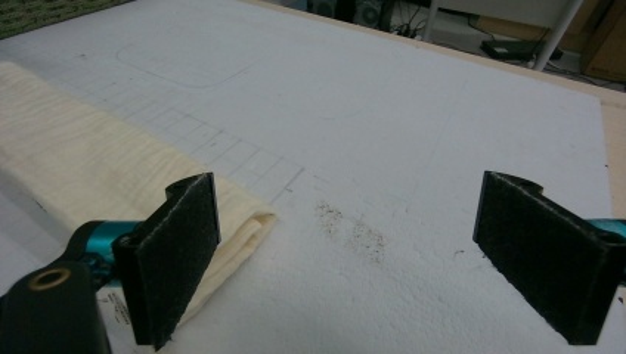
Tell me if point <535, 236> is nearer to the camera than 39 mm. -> no
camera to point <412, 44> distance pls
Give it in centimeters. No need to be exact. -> Approximately 40 cm.
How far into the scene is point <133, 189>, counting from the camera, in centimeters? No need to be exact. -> It's roughly 19 cm from the lens.
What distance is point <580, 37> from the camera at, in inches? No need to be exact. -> 75 in.
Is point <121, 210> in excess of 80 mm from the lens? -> yes
